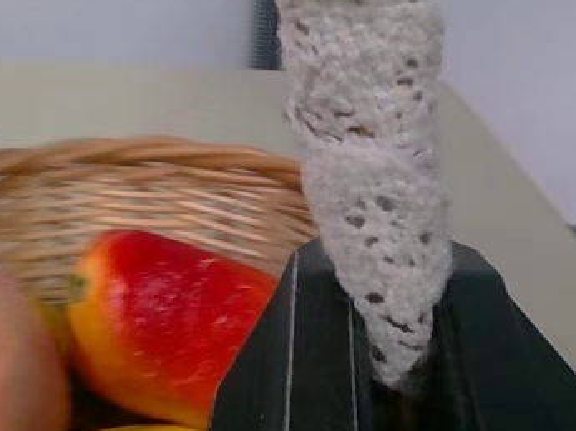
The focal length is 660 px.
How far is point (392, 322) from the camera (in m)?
0.067
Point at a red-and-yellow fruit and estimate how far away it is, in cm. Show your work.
Pixel: (163, 320)
Edge pixels: (132, 410), (187, 246)
Size in pixels = sqrt((187 - 132)^2 + (410 - 246)^2) = 173 px
True size: about 5.2 cm
Distance = focal length * true size / size in pixels = 660 * 5.2 / 173 = 19.8 cm
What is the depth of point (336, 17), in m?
0.063
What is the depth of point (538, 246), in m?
0.385
